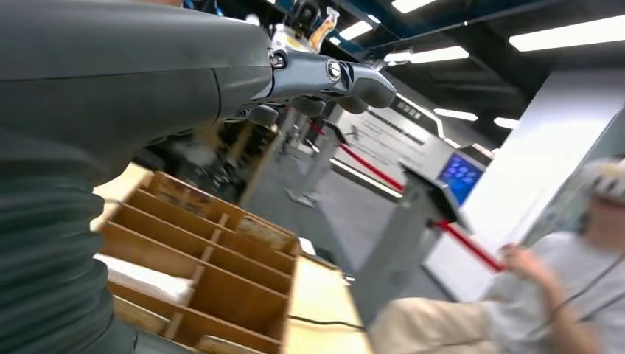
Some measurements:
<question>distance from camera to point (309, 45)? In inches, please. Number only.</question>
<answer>65.7</answer>
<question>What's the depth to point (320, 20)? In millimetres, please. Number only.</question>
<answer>1671</answer>
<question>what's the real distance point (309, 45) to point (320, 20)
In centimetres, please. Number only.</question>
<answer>14.8</answer>
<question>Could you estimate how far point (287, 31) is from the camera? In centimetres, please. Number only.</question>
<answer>160.6</answer>
